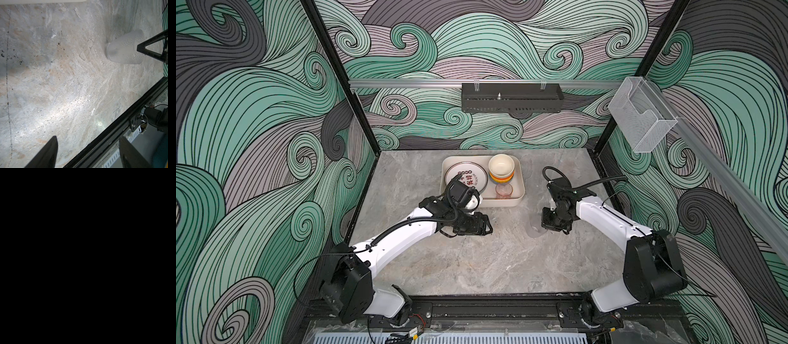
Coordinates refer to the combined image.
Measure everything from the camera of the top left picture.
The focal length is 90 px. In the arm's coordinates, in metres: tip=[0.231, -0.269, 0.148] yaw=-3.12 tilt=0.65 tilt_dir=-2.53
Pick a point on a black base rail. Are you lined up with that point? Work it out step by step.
Black base rail: pixel (116, 121)
Spot straight below the gripper: (53, 104)
Error right in the image ~ 0.229 m
Error up in the image ~ -0.105 m
Image right, in the arm's axes = (cos(yaw), sin(yaw)) = (cos(-3.12), sin(-3.12)) = (-1.000, -0.022)
Image up, in the arm's axes = (-sin(yaw), cos(yaw)) = (0.022, -1.000)
Move = error right * image right + error up * image up = 0.229 * (-1.000, -0.022) + (-0.105) * (0.022, -1.000) = (-0.231, 0.100) m
Goal = tip + move = (0.231, -0.269) + (-0.231, 0.100) = (0.000, -0.169) m
Distance to move = sqrt((-0.231)**2 + 0.100**2) = 0.252 m
Lined up (within 0.02 m)? 0.252 >= 0.02, so no
